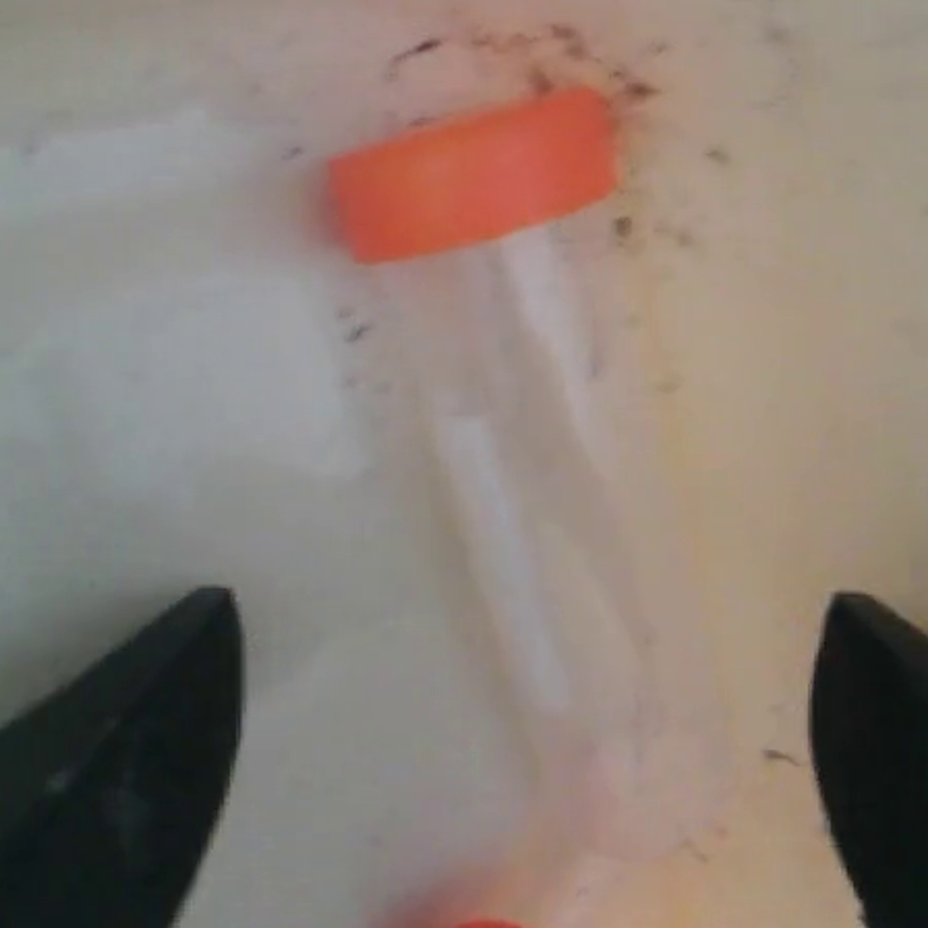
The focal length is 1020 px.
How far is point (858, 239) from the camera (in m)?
0.112
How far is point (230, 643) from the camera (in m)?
0.113
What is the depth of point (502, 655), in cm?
14.4
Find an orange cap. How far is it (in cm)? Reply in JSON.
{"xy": [465, 181], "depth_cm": 11.1}
